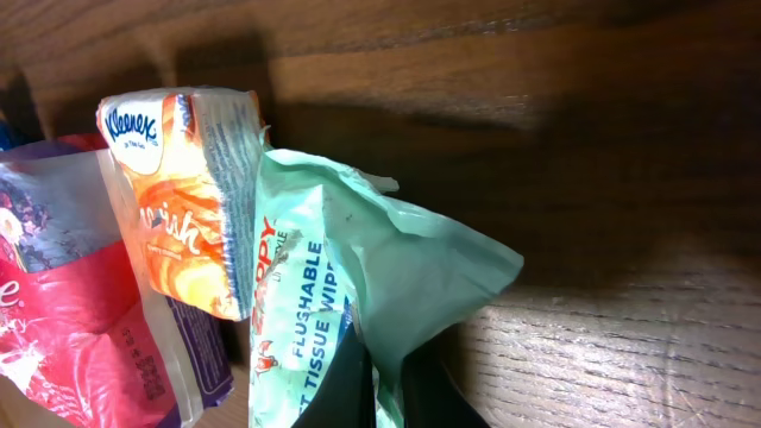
The green packet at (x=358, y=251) lies roughly 34 mm from the fingertips.
Straight-line range from the fingertips to the orange-and-white Kleenex tissue pack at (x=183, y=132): 73 mm.
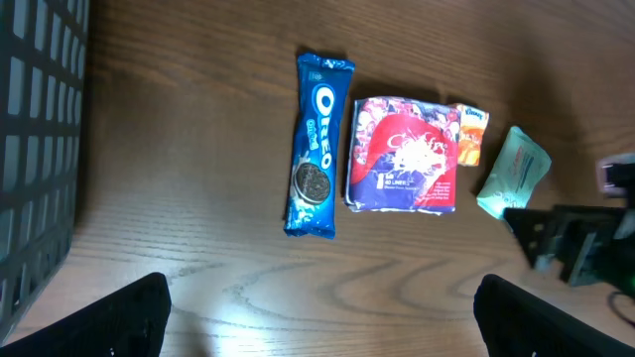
The green packet lies roughly 443 mm from the fingertips.
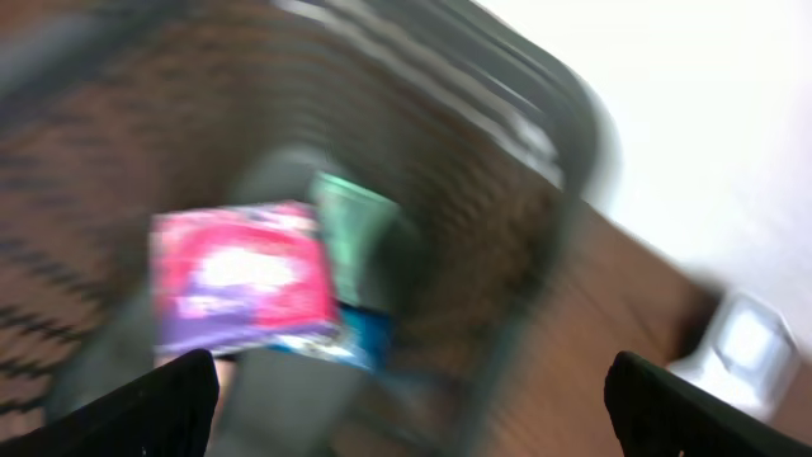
The red-and-purple packet at (x=241, y=274) lies roughly 283 mm from the fingertips.
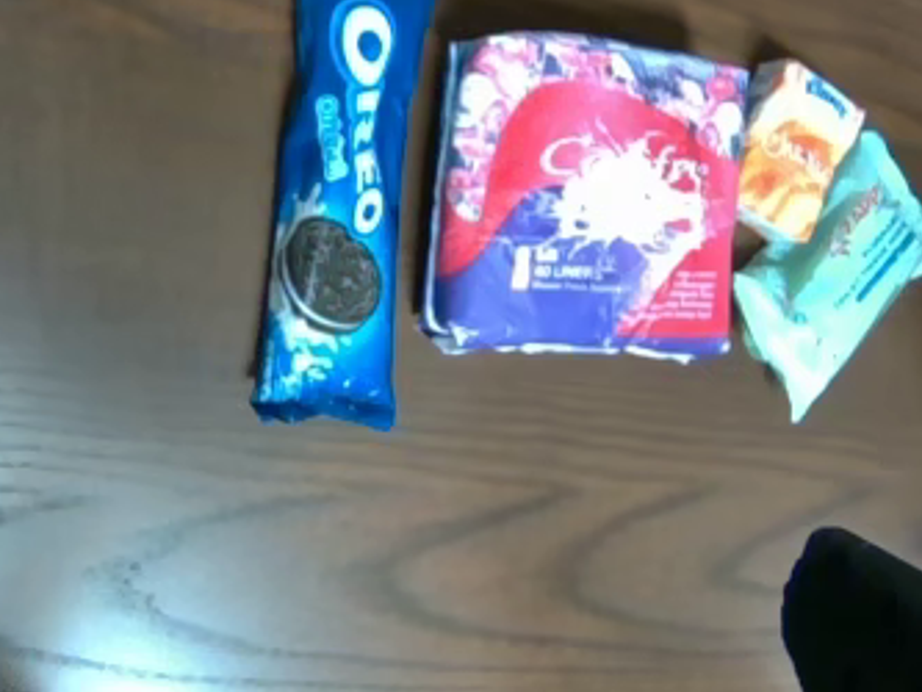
The green packet at (x=818, y=289) lies roughly 388 mm from the fingertips.
